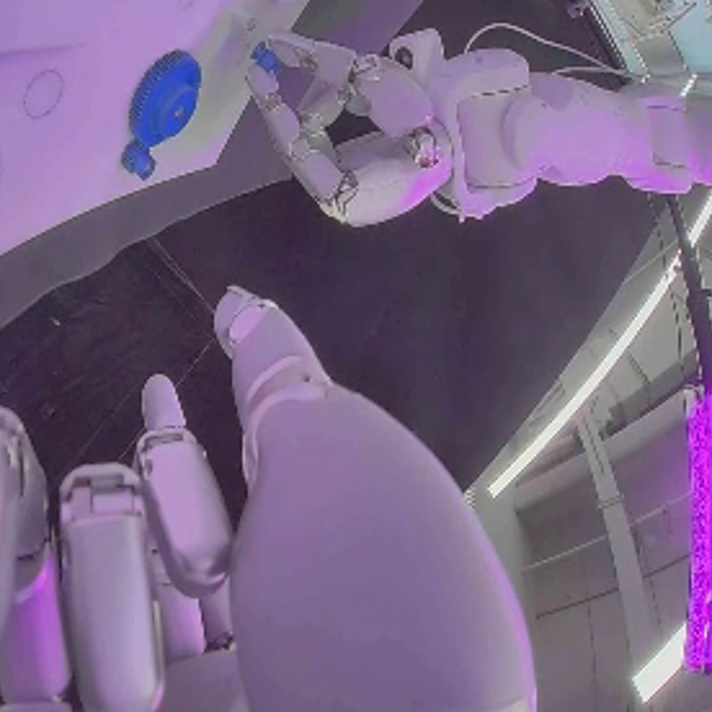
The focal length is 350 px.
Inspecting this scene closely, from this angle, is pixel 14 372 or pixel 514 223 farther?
pixel 514 223

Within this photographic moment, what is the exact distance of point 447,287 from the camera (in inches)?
39.14

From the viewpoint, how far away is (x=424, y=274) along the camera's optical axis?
98.0cm

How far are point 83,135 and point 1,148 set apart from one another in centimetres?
6.3

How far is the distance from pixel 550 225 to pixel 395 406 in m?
0.635

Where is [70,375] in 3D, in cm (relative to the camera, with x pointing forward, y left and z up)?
(51.0, 52.8, -0.8)

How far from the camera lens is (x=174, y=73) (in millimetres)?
197

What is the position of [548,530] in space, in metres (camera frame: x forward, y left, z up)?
(2.478, -1.579, -1.002)

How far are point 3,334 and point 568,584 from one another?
9.865 feet

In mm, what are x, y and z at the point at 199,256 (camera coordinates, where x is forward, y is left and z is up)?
(892, 415, 232)

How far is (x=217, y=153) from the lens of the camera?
37.8 cm

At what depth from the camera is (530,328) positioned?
1.040 metres

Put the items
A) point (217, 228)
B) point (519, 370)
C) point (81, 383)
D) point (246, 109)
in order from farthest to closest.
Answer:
point (519, 370) > point (217, 228) > point (81, 383) > point (246, 109)

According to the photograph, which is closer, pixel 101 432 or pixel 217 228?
pixel 101 432

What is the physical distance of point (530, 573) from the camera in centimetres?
232.5

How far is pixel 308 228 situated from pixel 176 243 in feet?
1.168

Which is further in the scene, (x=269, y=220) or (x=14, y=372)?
(x=269, y=220)

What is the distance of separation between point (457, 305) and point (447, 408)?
274 millimetres

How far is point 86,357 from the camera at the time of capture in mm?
548

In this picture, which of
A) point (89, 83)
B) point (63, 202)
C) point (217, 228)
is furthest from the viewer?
point (217, 228)

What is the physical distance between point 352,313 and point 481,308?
377mm

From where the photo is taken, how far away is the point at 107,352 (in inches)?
23.53

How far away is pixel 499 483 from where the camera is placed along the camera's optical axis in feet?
7.146
